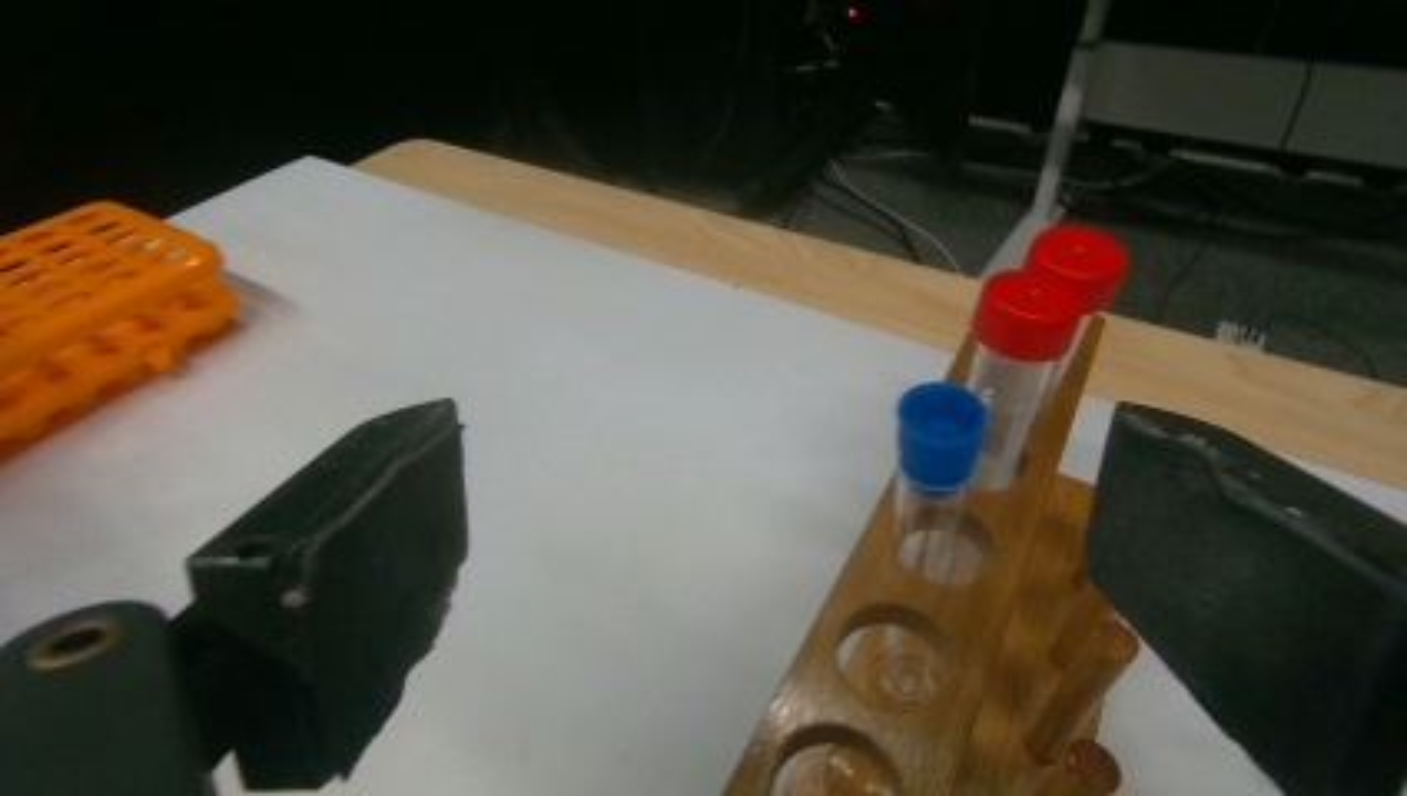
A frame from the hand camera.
- The red cap at column 1027, row 313 and the orange rack at column 114, row 296: distance?
- 39.6 cm
- Before I pick it up, is the red cap at column 1027, row 313 wider than 1 cm?
- yes
- Please work out how wide the blue cap at column 940, row 406 is.
- 1.4 cm
- How far into the scene is the blue cap at column 940, row 406, counting from the camera?
- 13.8 cm
- Compare the depth of the orange rack and the red cap at column 1027, row 313; which is closer to the camera?
- the red cap
- Please tell me how long the blue cap at column 940, row 406 is.
- 2.0 cm
